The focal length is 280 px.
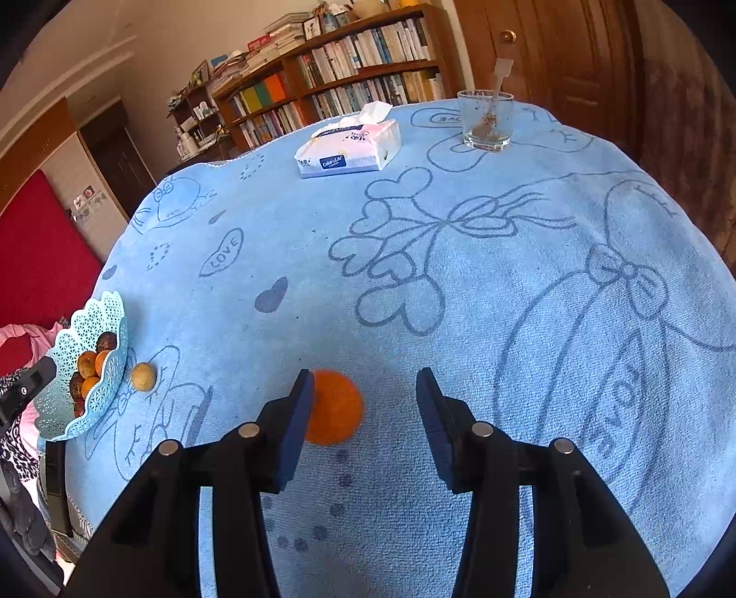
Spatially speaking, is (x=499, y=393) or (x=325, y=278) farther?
(x=325, y=278)

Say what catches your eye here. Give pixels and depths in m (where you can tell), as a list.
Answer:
- orange [334,407]
- basket [106,318]
- blue cloth [460,276]: 0.188 m

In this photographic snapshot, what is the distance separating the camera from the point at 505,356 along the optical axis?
14.3cm

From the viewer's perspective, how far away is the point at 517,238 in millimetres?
195

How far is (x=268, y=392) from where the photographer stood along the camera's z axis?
171 millimetres

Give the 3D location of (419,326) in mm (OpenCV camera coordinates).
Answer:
(33, 14, 172)

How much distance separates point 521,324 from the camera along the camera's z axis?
0.15 m

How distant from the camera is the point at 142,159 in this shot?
357.0 cm

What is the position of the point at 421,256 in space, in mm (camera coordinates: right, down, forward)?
(42, -35, 211)

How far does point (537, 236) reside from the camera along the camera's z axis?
0.19 meters

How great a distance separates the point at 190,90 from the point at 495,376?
2.88 meters

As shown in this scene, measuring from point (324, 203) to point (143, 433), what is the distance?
300 mm

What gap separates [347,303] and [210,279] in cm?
18.0

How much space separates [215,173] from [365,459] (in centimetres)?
62.2

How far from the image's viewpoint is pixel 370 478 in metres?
0.12

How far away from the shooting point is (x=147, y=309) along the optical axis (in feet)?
0.95

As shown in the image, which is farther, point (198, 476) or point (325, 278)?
point (325, 278)

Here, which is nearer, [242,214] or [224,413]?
[224,413]
